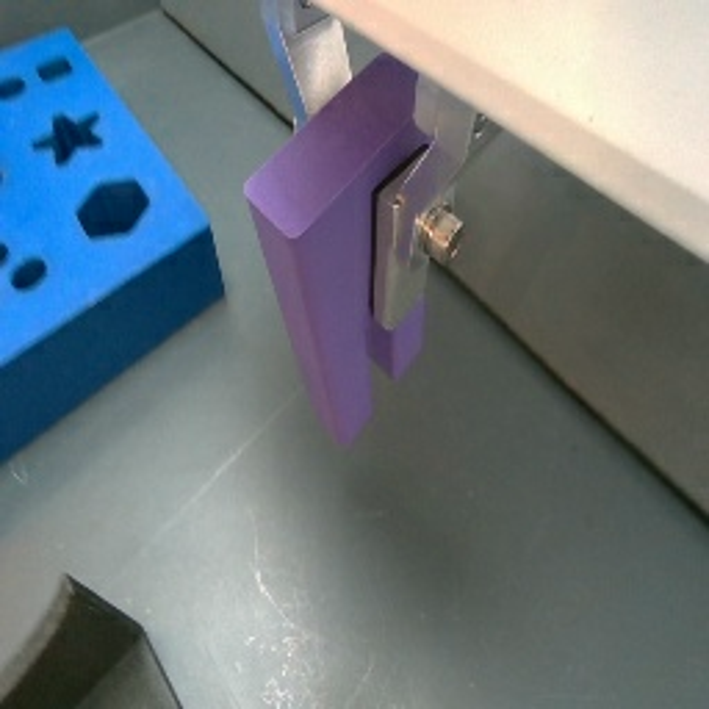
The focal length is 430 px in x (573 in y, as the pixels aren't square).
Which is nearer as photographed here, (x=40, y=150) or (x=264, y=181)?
(x=264, y=181)

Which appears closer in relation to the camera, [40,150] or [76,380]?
[76,380]

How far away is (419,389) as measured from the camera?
275mm

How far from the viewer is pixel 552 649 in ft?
0.700

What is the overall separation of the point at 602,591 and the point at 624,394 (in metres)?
0.087

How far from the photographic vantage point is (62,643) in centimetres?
15.7

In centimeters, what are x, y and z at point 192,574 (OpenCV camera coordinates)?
(-8.0, 8.6, 22.2)

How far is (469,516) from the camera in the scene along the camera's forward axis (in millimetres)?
241

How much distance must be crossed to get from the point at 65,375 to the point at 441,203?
0.227m

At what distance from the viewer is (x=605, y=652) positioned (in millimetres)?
214

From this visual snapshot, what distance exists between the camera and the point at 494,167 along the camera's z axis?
29.0 centimetres

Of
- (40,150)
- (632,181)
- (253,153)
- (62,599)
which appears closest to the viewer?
(632,181)

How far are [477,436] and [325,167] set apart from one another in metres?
0.185

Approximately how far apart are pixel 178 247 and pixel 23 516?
138 millimetres

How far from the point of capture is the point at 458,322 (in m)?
0.300

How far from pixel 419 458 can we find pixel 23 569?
215mm

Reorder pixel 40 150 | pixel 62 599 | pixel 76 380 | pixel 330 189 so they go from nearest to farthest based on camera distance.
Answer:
pixel 330 189, pixel 62 599, pixel 76 380, pixel 40 150

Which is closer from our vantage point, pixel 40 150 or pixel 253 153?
pixel 40 150

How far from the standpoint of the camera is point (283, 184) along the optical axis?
0.117 m

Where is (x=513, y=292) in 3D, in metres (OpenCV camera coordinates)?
(0.112, -0.031, 0.288)

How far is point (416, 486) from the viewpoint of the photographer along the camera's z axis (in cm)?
24.8

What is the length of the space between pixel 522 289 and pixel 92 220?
0.924 ft

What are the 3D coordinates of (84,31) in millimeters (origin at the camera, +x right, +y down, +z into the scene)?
(-265, -245, 433)
